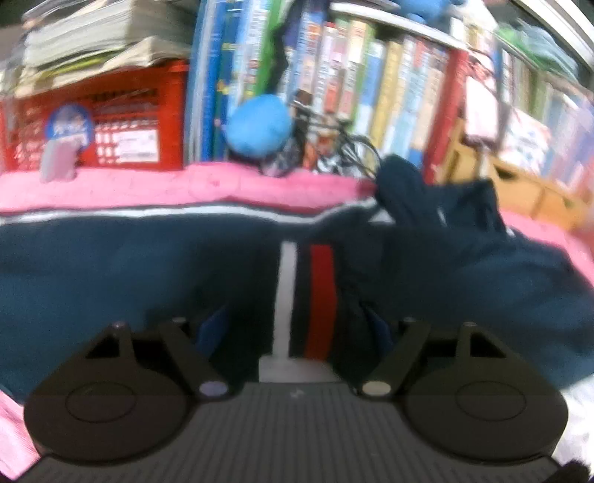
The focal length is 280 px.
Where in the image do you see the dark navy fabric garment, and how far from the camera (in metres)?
(130,268), 0.164 metres

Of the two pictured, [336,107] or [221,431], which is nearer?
[221,431]

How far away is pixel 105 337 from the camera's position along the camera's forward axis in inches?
2.88

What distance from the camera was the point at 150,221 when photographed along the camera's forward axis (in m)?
0.208

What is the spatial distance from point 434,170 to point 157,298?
1.244 feet

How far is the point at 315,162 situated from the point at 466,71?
0.821 feet

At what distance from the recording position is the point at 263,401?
5.5 centimetres

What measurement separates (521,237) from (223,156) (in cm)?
39.1

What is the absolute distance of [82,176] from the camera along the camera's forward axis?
27.4cm

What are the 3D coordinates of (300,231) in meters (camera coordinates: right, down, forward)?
(0.003, -0.008, 0.227)

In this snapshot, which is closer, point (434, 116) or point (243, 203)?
point (243, 203)

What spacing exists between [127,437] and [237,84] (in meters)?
0.328

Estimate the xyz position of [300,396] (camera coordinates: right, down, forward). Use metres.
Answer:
(0.001, 0.036, 0.057)

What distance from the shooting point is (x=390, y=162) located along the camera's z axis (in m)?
0.276

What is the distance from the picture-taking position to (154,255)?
177 millimetres

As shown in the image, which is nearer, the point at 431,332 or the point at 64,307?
the point at 431,332

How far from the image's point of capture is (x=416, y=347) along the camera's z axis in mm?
77

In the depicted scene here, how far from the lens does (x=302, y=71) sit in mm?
298
